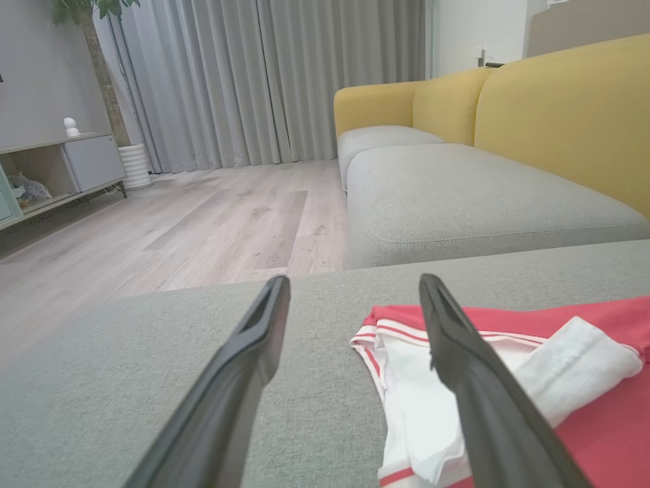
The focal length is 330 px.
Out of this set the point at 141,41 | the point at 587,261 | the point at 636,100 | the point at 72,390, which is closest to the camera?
the point at 72,390

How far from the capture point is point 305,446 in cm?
18.9

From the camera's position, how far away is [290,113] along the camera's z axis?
346.4 cm

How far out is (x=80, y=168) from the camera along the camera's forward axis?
224.5 cm

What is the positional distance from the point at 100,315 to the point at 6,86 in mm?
2655

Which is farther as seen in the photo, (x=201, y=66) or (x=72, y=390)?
(x=201, y=66)

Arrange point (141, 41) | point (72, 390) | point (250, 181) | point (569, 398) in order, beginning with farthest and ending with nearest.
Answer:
point (141, 41)
point (250, 181)
point (72, 390)
point (569, 398)

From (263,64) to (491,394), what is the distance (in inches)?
147.59

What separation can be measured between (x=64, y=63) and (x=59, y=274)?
2.104m

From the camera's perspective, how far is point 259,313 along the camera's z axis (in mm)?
85

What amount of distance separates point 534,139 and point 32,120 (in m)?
2.951

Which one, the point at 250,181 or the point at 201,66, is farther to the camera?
the point at 201,66

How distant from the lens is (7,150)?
5.733 feet

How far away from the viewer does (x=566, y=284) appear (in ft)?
0.998

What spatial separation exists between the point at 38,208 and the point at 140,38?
218.4 cm

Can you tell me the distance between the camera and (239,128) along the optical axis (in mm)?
3541

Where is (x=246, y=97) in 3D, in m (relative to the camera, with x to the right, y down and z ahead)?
(-0.783, -1.462, 3.426)

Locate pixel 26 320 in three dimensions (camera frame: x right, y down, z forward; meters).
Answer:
(-0.994, 0.256, 1.129)

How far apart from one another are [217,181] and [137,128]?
130.5 cm

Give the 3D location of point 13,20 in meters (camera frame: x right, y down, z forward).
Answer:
(-2.022, -1.452, 2.214)

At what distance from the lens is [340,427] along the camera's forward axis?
0.645 ft

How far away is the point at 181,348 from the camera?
29.7cm

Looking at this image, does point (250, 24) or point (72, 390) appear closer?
point (72, 390)
